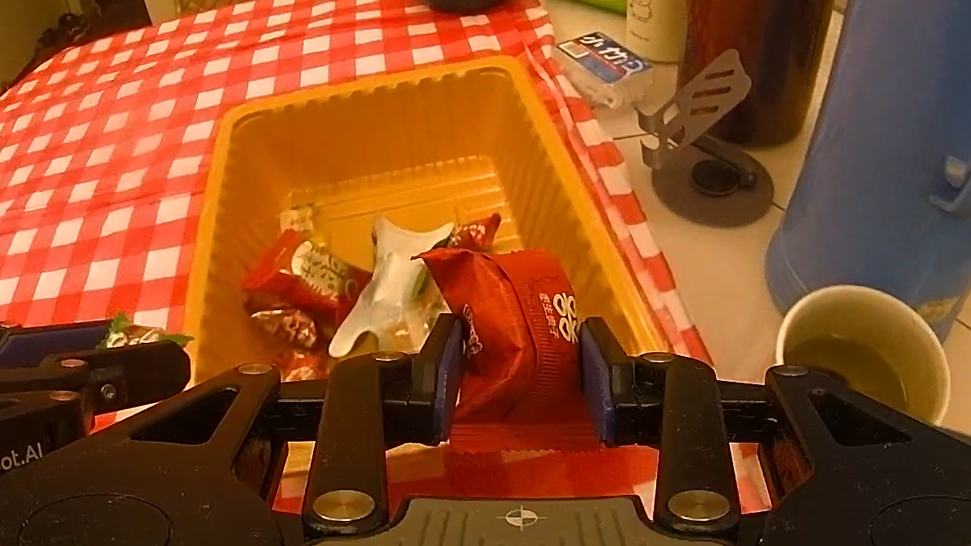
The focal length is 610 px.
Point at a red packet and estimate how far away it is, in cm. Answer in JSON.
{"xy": [519, 391], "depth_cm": 12.3}
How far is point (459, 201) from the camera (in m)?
0.406
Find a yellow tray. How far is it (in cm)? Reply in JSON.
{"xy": [447, 142], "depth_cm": 43.1}
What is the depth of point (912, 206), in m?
0.230
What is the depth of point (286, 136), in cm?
40.0
